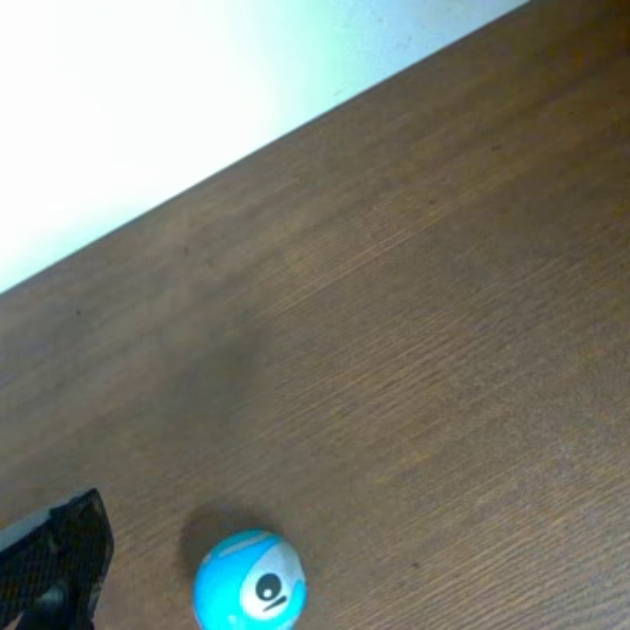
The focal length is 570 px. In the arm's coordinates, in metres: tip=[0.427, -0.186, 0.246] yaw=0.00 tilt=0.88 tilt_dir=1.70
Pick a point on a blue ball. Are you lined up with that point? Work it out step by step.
Blue ball: pixel (249, 592)
Going straight down, the gripper lands at: (454, 561)
Gap right in the image: about -0.099 m
Gap up in the image: about -0.016 m
Image right, in the arm's axes = (cos(yaw), sin(yaw)) = (cos(0.00), sin(0.00)) = (1.000, 0.000)
Image up, in the arm's axes = (-sin(yaw), cos(yaw)) = (0.000, 1.000)
Move = gap right * image right + gap up * image up = -0.099 * (1.000, 0.000) + (-0.016) * (0.000, 1.000) = (-0.099, -0.016) m
New position = tip + move = (0.427, -0.186) + (-0.099, -0.016) = (0.328, -0.202) m
Length of the move = sqrt((-0.099)^2 + (-0.016)^2) = 0.100 m
Lined up (within 0.02 m)? 0.100 >= 0.02, so no
